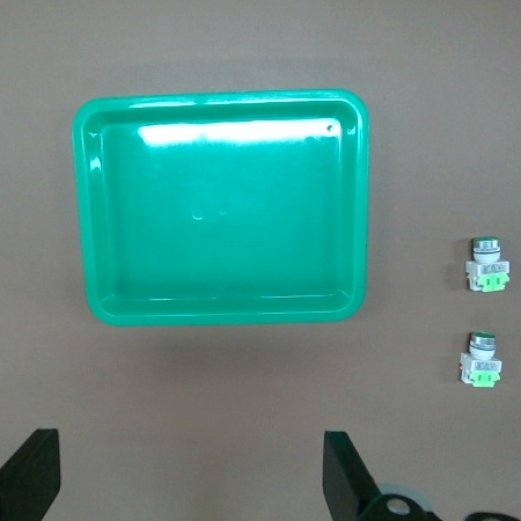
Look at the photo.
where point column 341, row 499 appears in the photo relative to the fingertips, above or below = below
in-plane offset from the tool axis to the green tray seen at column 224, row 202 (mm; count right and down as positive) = +13, -112
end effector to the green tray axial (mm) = 386
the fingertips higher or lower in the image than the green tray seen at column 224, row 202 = lower
